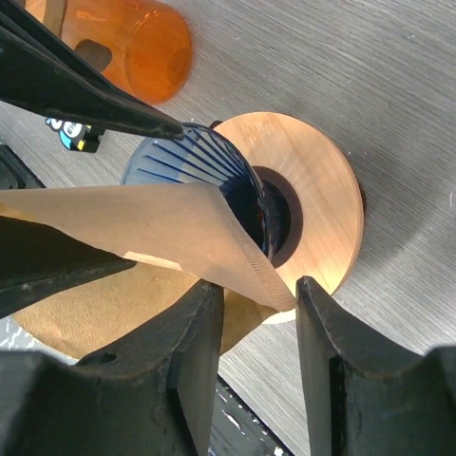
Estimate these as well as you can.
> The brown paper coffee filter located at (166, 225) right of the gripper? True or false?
false
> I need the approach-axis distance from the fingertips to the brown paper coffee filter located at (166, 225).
18 mm
